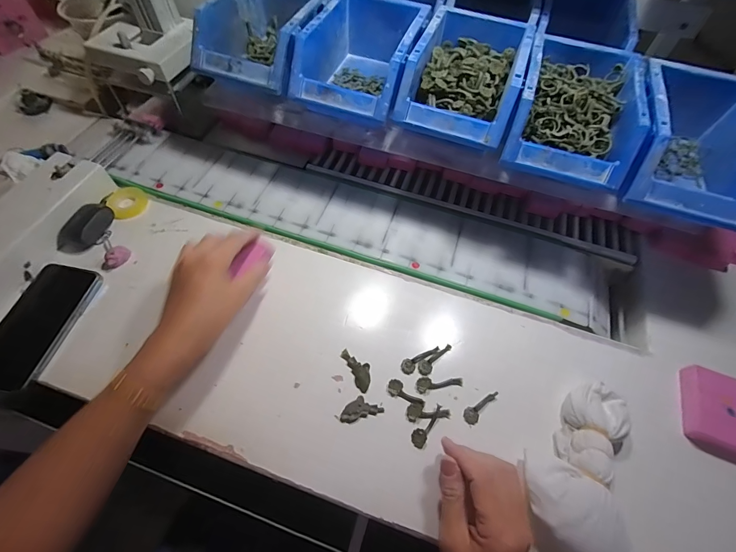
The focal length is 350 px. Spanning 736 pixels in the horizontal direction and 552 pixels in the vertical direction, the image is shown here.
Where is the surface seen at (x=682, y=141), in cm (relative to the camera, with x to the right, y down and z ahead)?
(39.4, -16.8, 43.3)

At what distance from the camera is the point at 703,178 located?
0.413 metres

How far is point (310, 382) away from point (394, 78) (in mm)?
343

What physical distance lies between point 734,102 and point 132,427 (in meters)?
0.709

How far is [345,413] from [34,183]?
482mm

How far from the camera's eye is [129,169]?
0.507 meters

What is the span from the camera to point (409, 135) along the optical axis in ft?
1.422

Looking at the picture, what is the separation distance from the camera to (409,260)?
45.3cm

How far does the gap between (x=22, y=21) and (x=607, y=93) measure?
1031mm

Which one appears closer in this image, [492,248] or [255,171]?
[492,248]

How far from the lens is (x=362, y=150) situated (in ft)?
1.780

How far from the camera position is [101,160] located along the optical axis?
507 millimetres

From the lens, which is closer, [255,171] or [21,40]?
[255,171]

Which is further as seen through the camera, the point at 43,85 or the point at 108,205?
the point at 43,85

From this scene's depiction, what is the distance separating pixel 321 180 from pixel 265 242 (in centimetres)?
16.5

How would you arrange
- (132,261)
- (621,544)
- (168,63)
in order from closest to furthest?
(621,544) < (132,261) < (168,63)

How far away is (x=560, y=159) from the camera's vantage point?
0.359 meters

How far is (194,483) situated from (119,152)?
18.77 inches

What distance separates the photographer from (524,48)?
397 mm

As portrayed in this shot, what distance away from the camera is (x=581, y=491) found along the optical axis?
0.968 feet

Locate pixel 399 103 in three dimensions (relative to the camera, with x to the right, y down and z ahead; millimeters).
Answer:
(35, -192, 387)

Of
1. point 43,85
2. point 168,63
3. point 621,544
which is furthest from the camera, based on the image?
point 43,85

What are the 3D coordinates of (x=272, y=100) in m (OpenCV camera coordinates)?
(-0.124, -0.228, 0.449)
